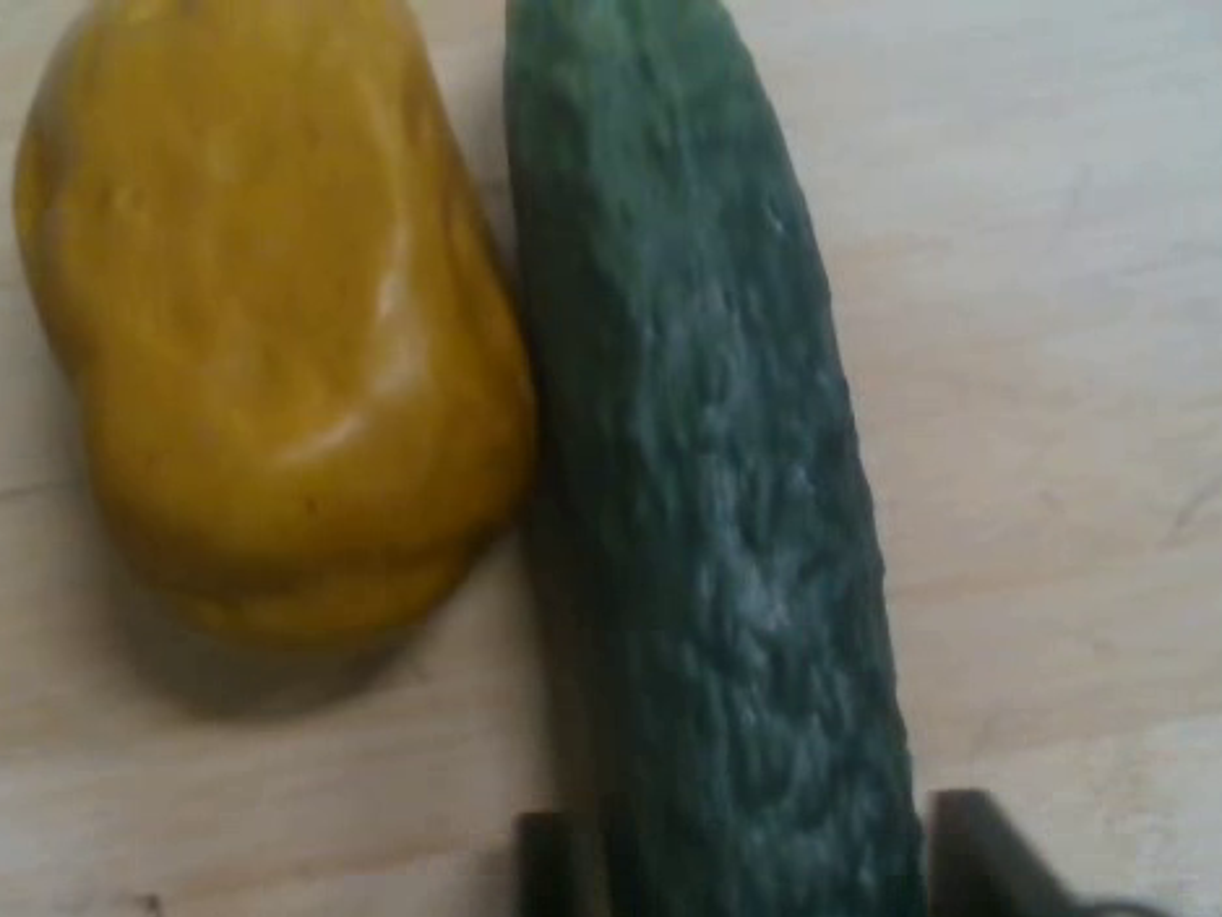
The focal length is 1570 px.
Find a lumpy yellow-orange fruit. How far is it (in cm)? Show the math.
Position in the image: (264, 272)
Edge pixels: (67, 373), (491, 242)
Size in pixels = sqrt((491 - 67)^2 + (373 - 242)^2) = 444 px
Real size: about 5.1 cm
Depth = focal length * real size / size in pixels = 1570 * 5.1 / 444 = 18.0 cm
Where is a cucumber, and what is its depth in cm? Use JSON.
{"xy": [710, 548], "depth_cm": 16.6}
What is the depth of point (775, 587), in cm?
16.5
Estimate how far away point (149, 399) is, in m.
0.171
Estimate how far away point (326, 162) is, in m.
0.175
